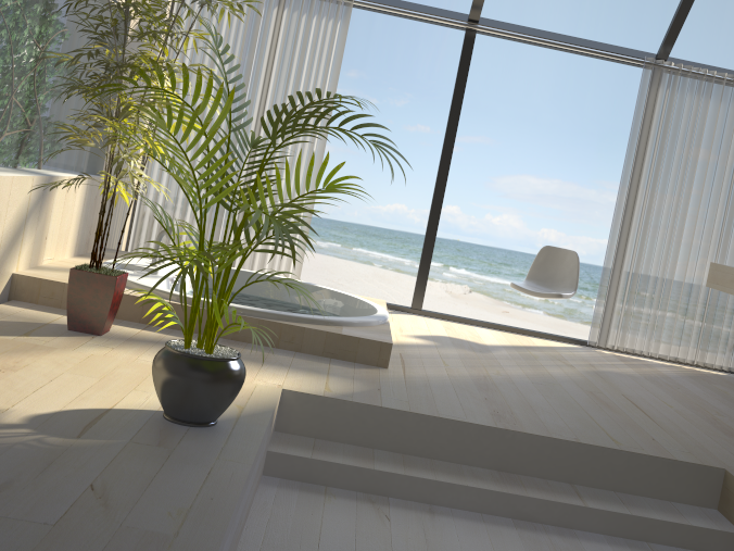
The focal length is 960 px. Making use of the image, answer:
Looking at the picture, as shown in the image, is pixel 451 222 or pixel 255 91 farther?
pixel 451 222

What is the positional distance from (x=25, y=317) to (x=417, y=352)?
204cm

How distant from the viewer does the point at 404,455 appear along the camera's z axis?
12.7 feet

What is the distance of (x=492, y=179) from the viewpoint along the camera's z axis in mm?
16941

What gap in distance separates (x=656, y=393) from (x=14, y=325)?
3.40m

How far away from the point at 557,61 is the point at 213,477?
49.5ft

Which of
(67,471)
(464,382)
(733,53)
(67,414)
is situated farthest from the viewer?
(733,53)

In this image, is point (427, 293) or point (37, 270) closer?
point (37, 270)

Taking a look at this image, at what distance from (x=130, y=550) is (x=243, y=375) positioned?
1.07 metres

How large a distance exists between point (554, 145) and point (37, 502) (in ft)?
50.1

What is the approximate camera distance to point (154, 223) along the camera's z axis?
6.67m

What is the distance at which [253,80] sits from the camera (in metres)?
6.61

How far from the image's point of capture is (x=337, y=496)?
354cm

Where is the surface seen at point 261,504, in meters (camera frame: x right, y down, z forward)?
(-0.35, 0.77, 3.32)

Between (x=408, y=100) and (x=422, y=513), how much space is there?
13906 millimetres

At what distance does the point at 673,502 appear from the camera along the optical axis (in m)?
3.91

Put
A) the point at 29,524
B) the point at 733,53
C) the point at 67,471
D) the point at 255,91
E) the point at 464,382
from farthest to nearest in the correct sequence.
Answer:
1. the point at 733,53
2. the point at 255,91
3. the point at 464,382
4. the point at 67,471
5. the point at 29,524

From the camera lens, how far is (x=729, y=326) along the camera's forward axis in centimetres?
675

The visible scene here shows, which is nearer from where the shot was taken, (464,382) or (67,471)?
(67,471)

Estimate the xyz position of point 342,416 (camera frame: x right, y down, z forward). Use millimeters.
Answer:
(-94, 559, 3877)

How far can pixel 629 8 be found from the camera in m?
16.4

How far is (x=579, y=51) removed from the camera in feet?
21.9

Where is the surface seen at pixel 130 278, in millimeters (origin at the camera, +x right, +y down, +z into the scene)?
(-1184, 13, 4926)
